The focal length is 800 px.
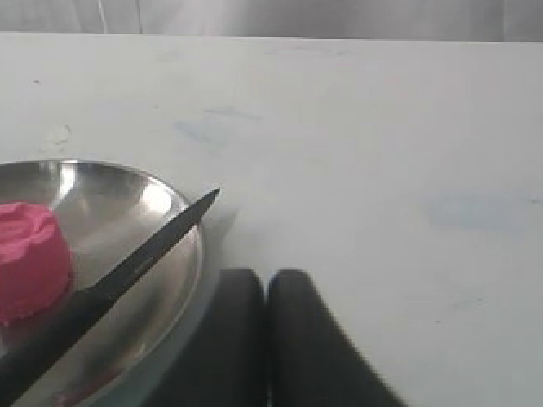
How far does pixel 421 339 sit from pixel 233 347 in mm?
324

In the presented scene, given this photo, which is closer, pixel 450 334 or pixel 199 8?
pixel 450 334

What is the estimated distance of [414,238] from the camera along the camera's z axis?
1.565 feet

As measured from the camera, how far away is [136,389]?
3.13 inches

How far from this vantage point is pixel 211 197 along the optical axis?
1.652 ft

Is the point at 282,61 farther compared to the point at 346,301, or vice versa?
the point at 282,61

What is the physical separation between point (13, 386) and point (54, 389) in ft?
0.07

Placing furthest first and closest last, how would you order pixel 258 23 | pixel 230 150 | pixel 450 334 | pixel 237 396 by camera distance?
pixel 258 23, pixel 230 150, pixel 450 334, pixel 237 396

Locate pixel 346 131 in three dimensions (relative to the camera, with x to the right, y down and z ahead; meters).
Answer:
(0.056, -0.054, 0.600)

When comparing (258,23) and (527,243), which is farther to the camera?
(258,23)

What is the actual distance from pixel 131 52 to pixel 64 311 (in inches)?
16.54

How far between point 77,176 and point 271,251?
448mm

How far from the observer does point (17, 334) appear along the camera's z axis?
1.378 feet

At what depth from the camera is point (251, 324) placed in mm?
104

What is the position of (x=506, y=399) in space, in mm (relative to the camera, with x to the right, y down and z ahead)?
(103, 85, 371)

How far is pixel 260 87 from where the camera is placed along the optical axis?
2.235 ft

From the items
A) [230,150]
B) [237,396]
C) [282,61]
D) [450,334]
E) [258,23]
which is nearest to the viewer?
[237,396]

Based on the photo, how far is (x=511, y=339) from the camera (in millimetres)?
402

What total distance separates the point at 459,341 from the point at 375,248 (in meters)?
0.09

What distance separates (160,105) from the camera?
0.67 meters

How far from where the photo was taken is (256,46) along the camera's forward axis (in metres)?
0.76

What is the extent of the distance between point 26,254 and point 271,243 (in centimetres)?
14.0

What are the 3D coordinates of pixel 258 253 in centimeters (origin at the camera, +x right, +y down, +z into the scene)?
(-0.2, 0.7, 11.1)
